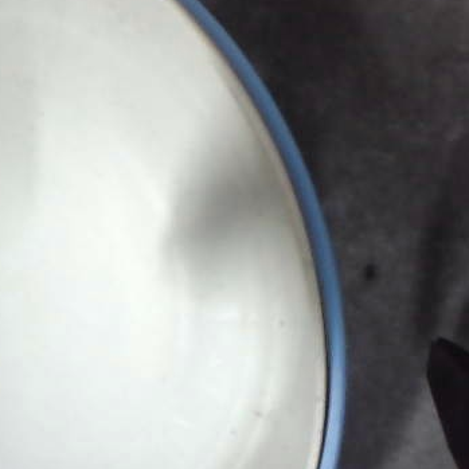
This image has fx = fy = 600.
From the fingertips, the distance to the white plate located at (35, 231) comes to 7.8cm.
